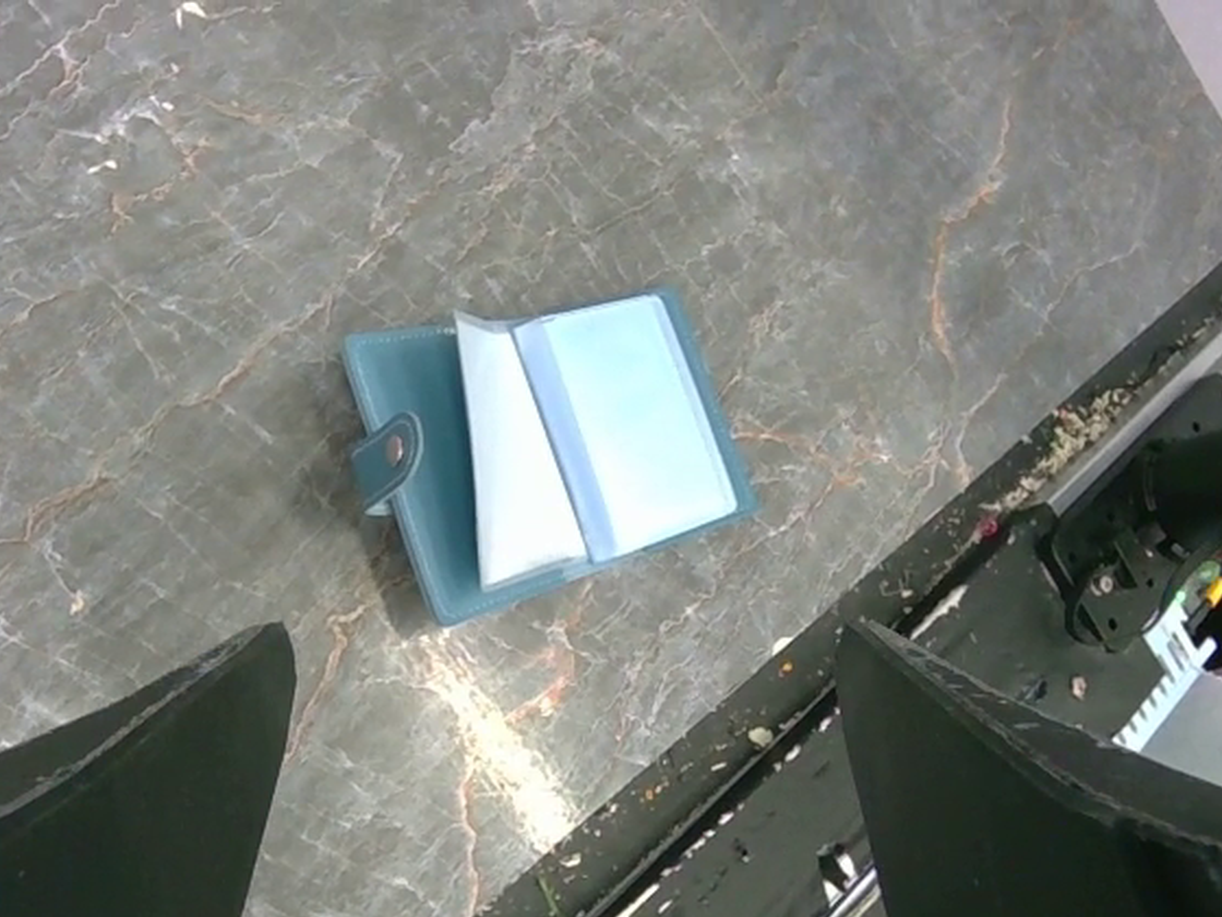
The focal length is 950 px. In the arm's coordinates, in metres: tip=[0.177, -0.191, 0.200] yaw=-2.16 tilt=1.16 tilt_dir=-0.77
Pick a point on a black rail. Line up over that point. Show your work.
Black rail: pixel (771, 874)
Spot straight below the gripper: (351, 706)
Gap right in the picture ≈ 0.168 m
Gap up in the picture ≈ -0.063 m
Picture right, in the arm's axes = (cos(yaw), sin(yaw)) = (cos(-2.16), sin(-2.16)) = (-0.556, -0.831)
Picture up, in the arm's axes = (-sin(yaw), cos(yaw)) = (0.831, -0.556)
Move = gap right · picture right + gap up · picture up = 0.168 · (-0.556, -0.831) + (-0.063) · (0.831, -0.556) = (-0.146, -0.105) m
New position = tip + move = (0.177, -0.191) + (-0.146, -0.105) = (0.031, -0.296) m
Distance to move = √((-0.146)² + (-0.105)²) = 0.180 m
Already lined up (within 0.02 m)? 0.180 ≥ 0.02, so no
